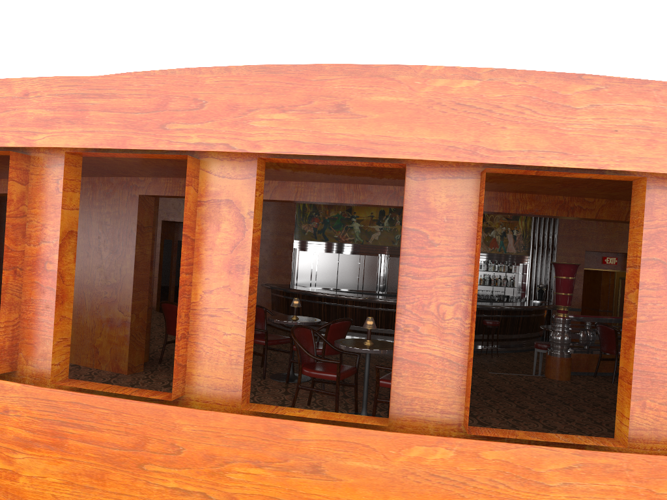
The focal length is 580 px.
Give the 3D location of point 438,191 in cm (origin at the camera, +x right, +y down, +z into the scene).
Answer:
(59, -38, 328)

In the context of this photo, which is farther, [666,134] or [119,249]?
[119,249]

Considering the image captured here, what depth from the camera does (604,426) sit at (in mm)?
5738

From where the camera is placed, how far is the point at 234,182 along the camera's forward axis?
3.47 metres

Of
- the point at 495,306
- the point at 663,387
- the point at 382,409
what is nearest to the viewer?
the point at 663,387

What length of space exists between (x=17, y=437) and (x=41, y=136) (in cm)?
186

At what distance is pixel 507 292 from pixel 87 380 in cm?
1191

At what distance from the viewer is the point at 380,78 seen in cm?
311

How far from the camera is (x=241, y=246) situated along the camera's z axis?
346 centimetres

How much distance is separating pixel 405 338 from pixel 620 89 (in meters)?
1.74

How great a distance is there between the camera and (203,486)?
3263 mm

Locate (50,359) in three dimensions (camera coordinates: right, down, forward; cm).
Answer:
(-185, 67, 378)

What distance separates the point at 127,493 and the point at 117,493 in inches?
2.8

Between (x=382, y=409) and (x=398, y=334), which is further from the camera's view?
(x=382, y=409)

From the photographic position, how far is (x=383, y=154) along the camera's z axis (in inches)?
122

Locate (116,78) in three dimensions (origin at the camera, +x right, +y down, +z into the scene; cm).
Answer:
(-128, -106, 341)

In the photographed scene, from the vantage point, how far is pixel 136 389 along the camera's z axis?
357 centimetres

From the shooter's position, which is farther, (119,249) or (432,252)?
(119,249)

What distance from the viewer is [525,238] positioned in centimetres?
1536

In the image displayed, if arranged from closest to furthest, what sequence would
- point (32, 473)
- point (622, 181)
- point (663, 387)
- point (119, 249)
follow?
point (663, 387) → point (32, 473) → point (622, 181) → point (119, 249)

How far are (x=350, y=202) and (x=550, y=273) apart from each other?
425 inches

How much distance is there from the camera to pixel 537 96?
3025 millimetres

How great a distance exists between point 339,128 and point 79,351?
5.17 metres
